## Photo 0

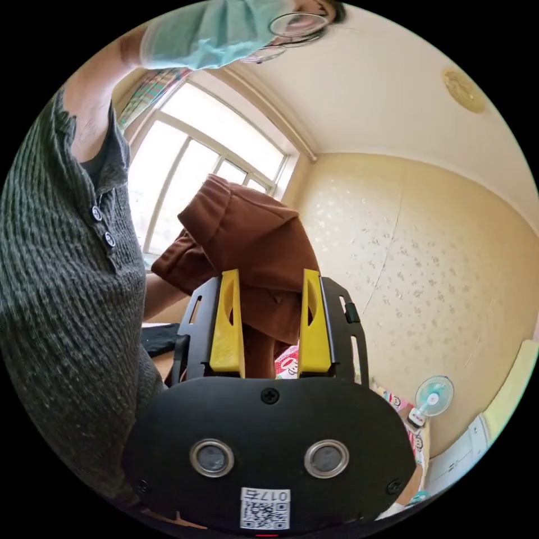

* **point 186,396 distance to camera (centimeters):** 4.1
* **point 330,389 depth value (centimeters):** 4.5
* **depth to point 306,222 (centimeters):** 195.1
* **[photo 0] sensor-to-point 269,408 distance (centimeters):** 4.0
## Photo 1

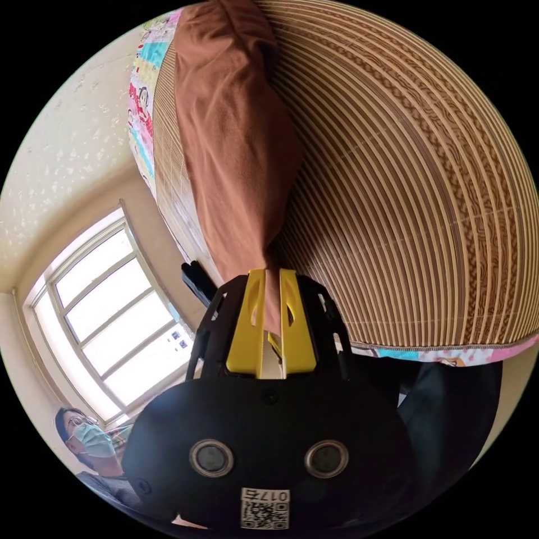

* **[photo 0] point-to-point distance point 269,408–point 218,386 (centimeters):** 2.0
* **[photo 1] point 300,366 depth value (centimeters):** 5.9
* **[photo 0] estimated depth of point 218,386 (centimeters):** 4.6
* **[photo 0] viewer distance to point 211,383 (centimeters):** 4.7
